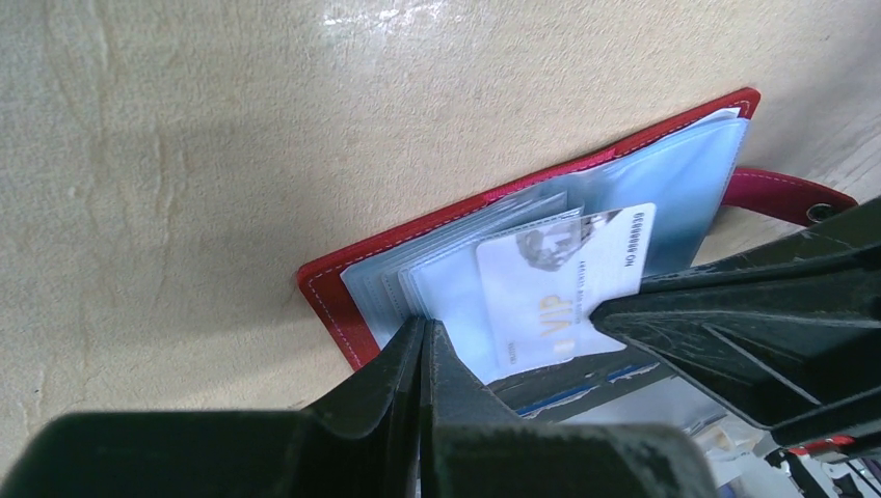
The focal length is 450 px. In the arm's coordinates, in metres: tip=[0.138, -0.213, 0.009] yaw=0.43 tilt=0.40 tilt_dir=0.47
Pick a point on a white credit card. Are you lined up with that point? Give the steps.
White credit card: at (562, 285)
Spot straight below the gripper: (412, 302)
Error right in the image ≈ 0.049 m
Error up in the image ≈ 0.005 m
Image right, in the arm's axes = (cos(yaw), sin(yaw)) = (cos(0.43), sin(0.43)) = (0.909, 0.417)
Image up, in the arm's axes = (-sin(yaw), cos(yaw)) = (-0.417, 0.909)
Move = error right × image right + error up × image up = 0.049 × (0.909, 0.417) + 0.005 × (-0.417, 0.909) = (0.042, 0.025) m
Target = tip + move = (0.138, -0.213) + (0.042, 0.025) = (0.180, -0.188) m
Length of the move = √(0.042² + 0.025²) = 0.049 m
Lined up (within 0.02 m)? 0.049 ≥ 0.02, so no
